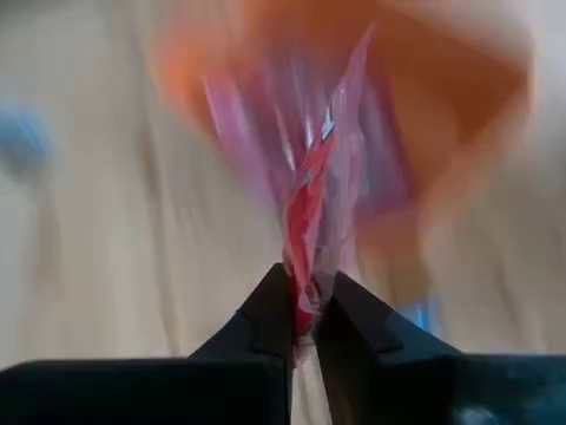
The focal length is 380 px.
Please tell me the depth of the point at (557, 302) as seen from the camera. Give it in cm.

about 23.2 centimeters

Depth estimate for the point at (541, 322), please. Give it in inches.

about 9.1 inches

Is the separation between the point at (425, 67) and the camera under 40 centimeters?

yep

